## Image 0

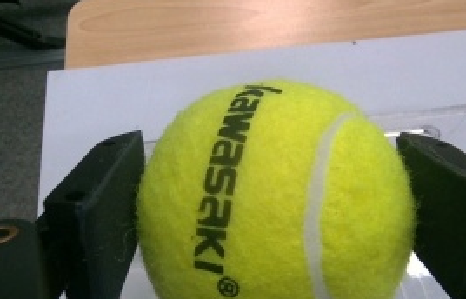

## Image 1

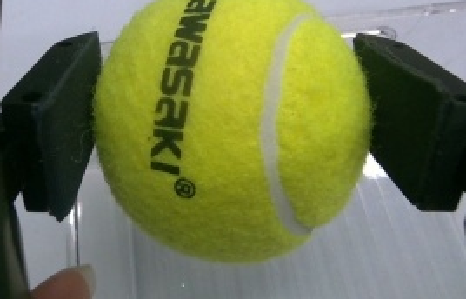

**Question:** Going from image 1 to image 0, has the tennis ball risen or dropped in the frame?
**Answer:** Dropped.

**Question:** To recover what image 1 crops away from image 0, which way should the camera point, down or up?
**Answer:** Up.

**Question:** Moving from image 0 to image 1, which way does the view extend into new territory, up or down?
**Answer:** Down.

